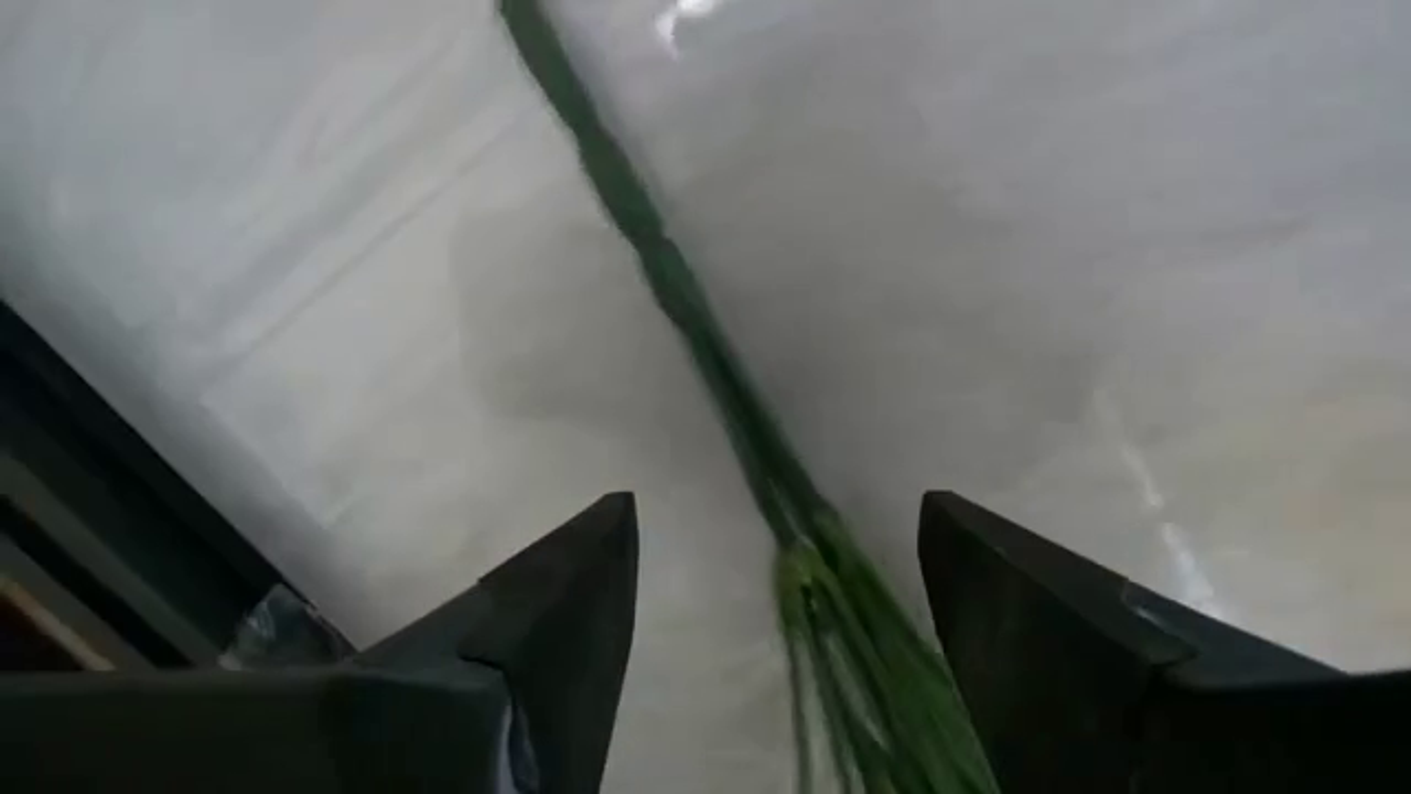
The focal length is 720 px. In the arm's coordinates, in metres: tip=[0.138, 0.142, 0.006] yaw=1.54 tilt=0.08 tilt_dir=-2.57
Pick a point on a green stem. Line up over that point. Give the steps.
Green stem: pixel (704, 351)
Where the gripper would land: (773, 480)
Offset right in the picture ≈ -0.013 m
Offset up in the picture ≈ 0.024 m
Picture right, in the arm's axes = (cos(yaw), sin(yaw)) = (cos(1.54), sin(1.54)) = (0.031, 1.000)
Picture up, in the arm's axes = (-sin(yaw), cos(yaw)) = (-1.000, 0.031)
Move = offset right * picture right + offset up * picture up = -0.013 * (0.031, 1.000) + 0.024 * (-1.000, 0.031) = (-0.024, -0.012) m
New position = tip + move = (0.138, 0.142) + (-0.024, -0.012) = (0.114, 0.130) m
Length of the move = sqrt((-0.024)^2 + (-0.012)^2) = 0.027 m
Lined up before moving (within 0.02 m)? 0.027 >= 0.02, so no
